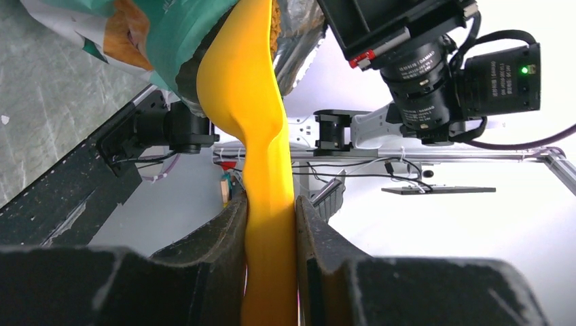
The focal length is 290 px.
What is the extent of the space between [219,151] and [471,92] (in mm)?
728

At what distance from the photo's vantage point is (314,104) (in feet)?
2.61

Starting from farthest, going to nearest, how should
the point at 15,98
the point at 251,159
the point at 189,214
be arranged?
1. the point at 189,214
2. the point at 15,98
3. the point at 251,159

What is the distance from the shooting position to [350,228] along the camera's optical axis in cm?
107.5

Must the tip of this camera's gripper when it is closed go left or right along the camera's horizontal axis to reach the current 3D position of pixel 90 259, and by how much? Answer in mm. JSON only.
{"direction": "left", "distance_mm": 17}

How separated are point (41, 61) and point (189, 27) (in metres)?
0.32

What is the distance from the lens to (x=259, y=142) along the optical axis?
0.14m

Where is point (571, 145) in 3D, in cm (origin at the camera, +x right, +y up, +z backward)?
(75.2, 5.1, -76.8)

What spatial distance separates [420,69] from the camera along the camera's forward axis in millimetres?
251

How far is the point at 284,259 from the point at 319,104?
0.71 metres

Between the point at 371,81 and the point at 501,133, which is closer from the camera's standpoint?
the point at 371,81

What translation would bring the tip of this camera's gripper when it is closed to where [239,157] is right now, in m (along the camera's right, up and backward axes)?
(-0.139, 0.039, -0.742)

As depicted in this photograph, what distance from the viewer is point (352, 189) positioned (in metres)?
1.01

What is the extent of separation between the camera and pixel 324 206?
789 millimetres

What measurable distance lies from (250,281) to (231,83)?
0.09 metres

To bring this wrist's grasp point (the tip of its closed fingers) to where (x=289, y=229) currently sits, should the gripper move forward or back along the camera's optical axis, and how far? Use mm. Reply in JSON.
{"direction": "back", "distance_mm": 28}

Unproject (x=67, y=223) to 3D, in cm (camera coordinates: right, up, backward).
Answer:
(-29.1, -7.8, -38.3)

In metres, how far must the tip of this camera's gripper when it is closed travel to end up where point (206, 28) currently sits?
0.10

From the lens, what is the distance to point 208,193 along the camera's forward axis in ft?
2.78

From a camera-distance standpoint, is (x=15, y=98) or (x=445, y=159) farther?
(x=445, y=159)

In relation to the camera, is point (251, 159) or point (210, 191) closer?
point (251, 159)

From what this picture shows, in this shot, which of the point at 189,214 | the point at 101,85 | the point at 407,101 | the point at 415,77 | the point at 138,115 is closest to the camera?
the point at 415,77

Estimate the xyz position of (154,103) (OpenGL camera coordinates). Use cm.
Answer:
(-25.8, 11.9, -56.8)

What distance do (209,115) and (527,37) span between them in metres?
0.27

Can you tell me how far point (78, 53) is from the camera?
407mm

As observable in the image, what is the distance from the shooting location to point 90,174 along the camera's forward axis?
1.388 feet

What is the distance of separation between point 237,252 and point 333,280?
6.2cm
